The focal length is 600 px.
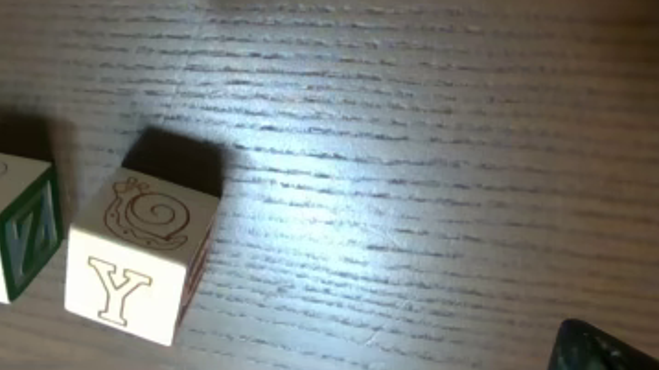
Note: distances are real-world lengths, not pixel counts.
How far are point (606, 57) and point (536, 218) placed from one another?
41mm

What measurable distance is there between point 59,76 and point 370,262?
96 millimetres

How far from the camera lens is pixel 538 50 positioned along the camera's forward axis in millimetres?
131

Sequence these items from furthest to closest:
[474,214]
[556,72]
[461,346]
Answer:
[461,346] → [474,214] → [556,72]

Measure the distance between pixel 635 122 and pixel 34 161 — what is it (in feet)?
0.492

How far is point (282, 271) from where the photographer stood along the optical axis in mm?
170

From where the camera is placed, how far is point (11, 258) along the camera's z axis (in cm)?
14.7

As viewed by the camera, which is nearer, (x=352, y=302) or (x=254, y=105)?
(x=254, y=105)

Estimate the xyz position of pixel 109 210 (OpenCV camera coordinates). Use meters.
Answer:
(-0.054, 0.006, 0.142)

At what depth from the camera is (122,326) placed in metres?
0.148

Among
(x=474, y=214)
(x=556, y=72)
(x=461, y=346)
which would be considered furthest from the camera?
(x=461, y=346)

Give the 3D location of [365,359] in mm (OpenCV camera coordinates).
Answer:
(10, 52, 183)

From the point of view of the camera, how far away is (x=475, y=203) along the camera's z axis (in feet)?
0.499

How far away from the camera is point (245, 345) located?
0.187 meters

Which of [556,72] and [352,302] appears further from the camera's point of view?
[352,302]

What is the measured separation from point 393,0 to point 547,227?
0.219 feet

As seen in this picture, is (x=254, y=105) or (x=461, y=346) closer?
(x=254, y=105)

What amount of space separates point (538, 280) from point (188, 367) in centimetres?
11.1

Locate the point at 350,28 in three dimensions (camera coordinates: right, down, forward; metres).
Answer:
(0.004, -0.035, 0.133)

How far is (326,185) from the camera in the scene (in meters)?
0.154

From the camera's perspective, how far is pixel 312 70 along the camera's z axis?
13.9cm

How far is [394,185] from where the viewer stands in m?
0.152

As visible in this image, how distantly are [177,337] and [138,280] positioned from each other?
0.189 feet
